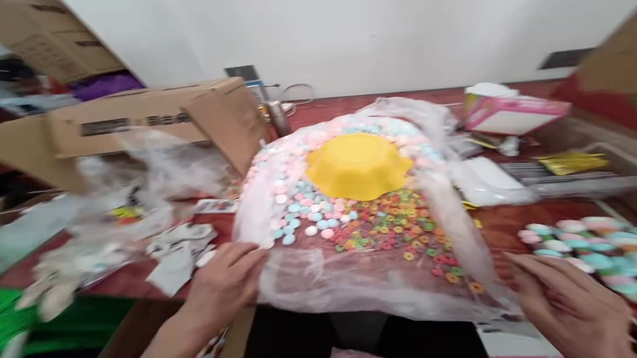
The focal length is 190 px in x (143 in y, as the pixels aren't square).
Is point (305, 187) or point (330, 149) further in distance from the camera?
point (305, 187)

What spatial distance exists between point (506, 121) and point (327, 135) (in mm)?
716

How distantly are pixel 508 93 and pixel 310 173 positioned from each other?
2.303 ft

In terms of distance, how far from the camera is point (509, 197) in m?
0.366

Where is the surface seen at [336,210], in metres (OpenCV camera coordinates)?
(0.043, 0.093, 0.430)

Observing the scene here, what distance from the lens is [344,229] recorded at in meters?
0.416

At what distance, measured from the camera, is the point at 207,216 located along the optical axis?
0.517 m

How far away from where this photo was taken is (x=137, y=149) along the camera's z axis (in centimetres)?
42.8

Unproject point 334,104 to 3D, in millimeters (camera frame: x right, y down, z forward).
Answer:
(95, -566, 1031)

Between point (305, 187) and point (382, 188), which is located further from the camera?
point (305, 187)

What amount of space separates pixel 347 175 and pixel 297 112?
0.758m

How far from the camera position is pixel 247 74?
1.019 m

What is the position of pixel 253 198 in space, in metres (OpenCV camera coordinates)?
(-0.143, 0.057, 0.426)

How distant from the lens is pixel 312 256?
0.375 meters

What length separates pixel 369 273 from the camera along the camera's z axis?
1.075ft

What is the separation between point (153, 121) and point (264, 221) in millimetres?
394

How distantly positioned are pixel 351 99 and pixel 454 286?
1.210 m

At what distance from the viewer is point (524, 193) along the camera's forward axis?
359 mm

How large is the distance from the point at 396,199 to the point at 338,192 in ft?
0.418

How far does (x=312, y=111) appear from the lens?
97.5cm
